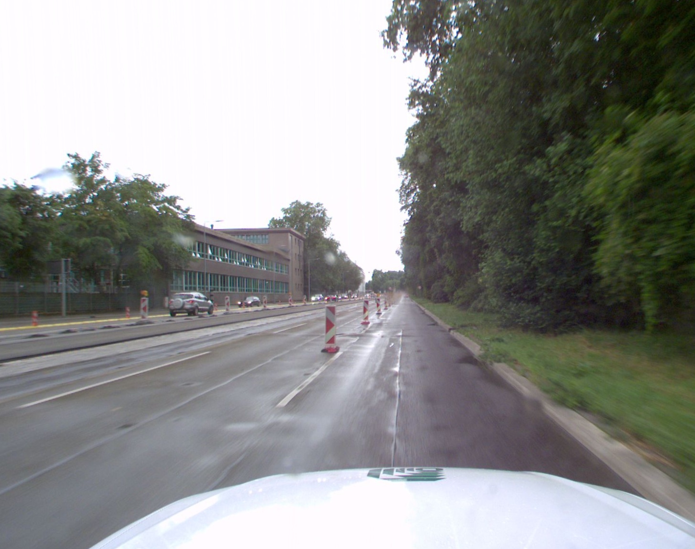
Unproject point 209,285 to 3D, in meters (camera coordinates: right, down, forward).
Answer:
(-18.33, 1.60, 65.62)

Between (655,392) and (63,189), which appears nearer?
(655,392)

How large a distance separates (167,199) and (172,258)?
6129mm

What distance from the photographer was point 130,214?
46885 mm

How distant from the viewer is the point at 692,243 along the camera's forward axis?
6581 millimetres

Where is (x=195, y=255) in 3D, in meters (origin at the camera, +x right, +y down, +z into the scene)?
(-18.99, -2.31, 62.00)

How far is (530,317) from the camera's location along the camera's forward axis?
14.0 meters

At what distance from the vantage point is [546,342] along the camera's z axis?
35.5 ft

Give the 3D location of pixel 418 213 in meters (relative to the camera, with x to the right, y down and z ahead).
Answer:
(9.73, -7.90, 61.76)

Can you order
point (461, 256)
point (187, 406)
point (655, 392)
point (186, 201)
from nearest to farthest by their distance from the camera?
point (655, 392), point (187, 406), point (461, 256), point (186, 201)

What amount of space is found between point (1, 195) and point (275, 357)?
92.8 ft

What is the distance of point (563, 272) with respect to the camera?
43.2 ft

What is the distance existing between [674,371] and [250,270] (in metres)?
78.4

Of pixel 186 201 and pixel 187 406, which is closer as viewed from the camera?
pixel 187 406

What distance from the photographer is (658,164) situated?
7059 millimetres

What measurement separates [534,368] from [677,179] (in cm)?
373

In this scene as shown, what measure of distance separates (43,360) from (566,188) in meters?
14.7

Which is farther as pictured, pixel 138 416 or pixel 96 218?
pixel 96 218

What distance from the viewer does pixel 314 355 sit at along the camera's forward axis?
38.9ft

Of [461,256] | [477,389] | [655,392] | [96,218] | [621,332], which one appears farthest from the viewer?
[96,218]

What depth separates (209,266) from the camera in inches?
2585

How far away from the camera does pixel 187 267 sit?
59620 mm

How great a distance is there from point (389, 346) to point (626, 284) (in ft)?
23.0
